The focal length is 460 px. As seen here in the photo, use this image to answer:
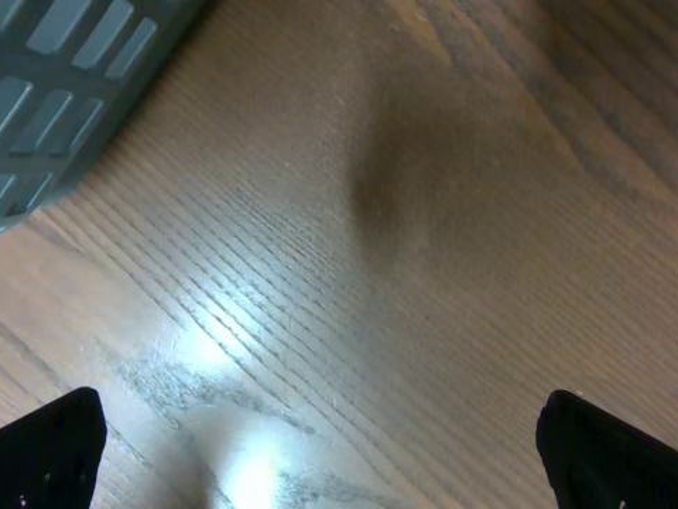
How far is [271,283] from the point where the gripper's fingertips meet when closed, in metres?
0.140

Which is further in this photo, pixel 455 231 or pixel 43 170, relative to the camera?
pixel 455 231

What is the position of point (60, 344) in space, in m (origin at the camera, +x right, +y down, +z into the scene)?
(-0.152, 0.049, 0.241)

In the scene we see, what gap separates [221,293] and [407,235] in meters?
0.098

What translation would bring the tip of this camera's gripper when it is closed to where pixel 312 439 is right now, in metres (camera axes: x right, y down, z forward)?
(-0.009, 0.063, 0.146)

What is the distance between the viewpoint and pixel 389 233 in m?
0.225

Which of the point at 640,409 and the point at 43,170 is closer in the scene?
the point at 43,170

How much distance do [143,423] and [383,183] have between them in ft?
0.596

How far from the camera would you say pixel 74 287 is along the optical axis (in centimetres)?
23.7

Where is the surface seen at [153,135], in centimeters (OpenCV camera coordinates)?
(-9.2, -5.9, 22.4)

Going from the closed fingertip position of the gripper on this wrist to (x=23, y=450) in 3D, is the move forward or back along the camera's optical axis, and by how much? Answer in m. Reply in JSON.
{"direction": "back", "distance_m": 0.022}

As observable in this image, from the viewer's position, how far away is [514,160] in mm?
217

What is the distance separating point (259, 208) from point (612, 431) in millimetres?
180

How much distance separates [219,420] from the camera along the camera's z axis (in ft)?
0.796

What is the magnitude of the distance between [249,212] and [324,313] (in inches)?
2.46

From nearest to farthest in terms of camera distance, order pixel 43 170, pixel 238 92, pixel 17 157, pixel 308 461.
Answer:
pixel 17 157 → pixel 43 170 → pixel 238 92 → pixel 308 461

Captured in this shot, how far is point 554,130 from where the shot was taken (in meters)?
0.215

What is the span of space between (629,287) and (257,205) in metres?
0.182

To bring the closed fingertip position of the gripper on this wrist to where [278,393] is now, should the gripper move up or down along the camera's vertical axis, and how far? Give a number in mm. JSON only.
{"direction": "down", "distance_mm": 39}

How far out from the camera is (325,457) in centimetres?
24.2

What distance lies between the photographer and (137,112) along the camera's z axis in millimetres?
222

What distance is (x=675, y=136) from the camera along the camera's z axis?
0.697ft

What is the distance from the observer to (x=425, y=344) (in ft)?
0.758

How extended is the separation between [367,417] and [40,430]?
0.182m

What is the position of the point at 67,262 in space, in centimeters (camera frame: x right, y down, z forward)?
(-14.4, 0.4, 23.5)

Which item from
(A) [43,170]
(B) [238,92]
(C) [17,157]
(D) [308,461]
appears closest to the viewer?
(C) [17,157]

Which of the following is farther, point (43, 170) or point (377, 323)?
point (377, 323)
